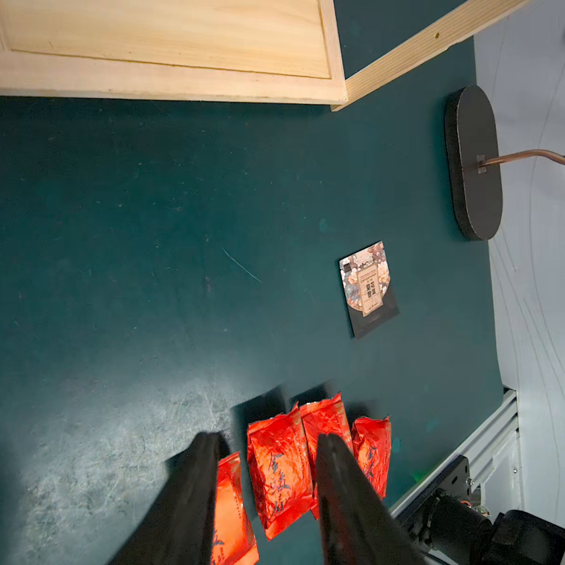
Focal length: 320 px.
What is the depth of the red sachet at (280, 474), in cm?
26.4
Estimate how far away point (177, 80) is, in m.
0.220
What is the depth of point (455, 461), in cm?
46.3
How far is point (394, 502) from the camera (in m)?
0.393
